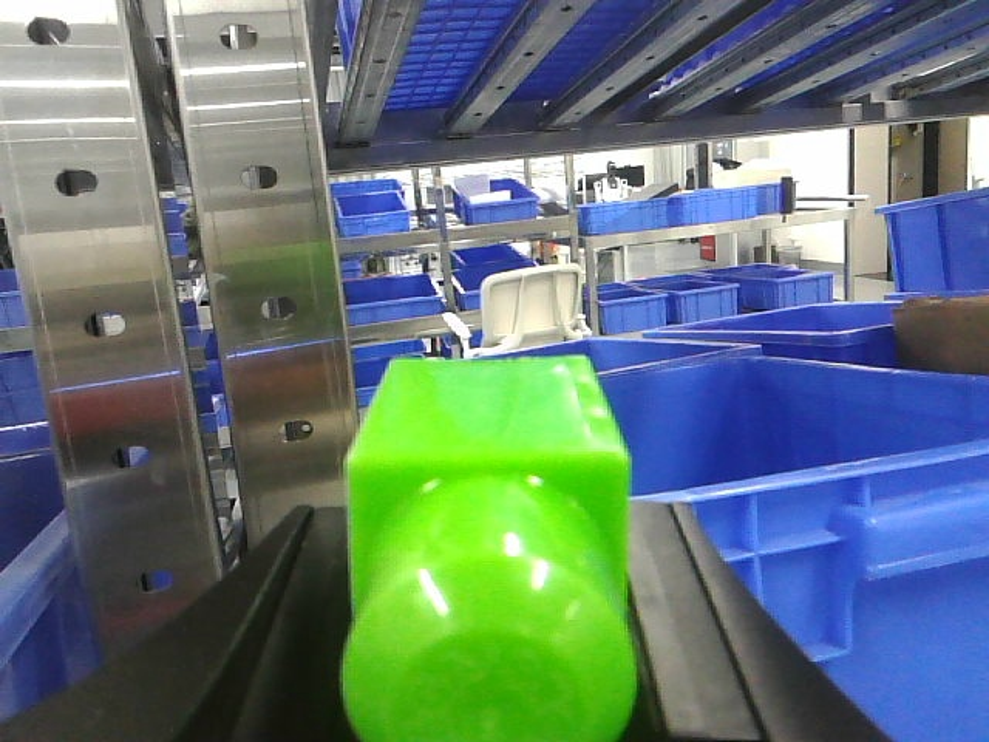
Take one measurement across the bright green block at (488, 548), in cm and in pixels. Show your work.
Physical span ~ 3.1 cm
Edges: (350, 548), (628, 548)
Span in pixels = 628 - 350 = 278 px
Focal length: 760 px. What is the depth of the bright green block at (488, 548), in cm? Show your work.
Distance from the camera = focal length * physical span / span in pixels = 760 * 3.1 / 278 = 8.5 cm
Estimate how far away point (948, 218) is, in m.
1.17
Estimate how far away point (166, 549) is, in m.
0.28
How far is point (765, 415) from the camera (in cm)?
71.4
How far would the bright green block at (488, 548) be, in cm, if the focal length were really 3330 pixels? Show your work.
Distance from the camera = focal length * physical span / span in pixels = 3330 * 3.1 / 278 = 37.1 cm
